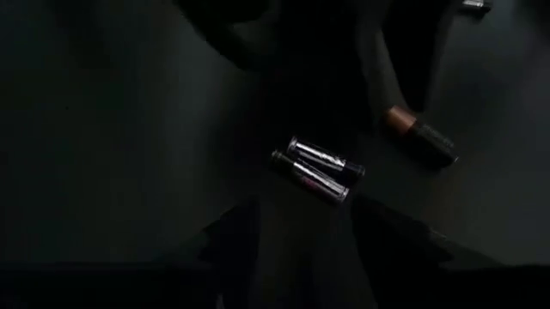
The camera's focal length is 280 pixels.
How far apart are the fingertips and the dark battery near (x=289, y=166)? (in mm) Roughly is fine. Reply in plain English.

The straight-line distance between the gripper tips and the dark battery near (x=289, y=166) is 41mm.

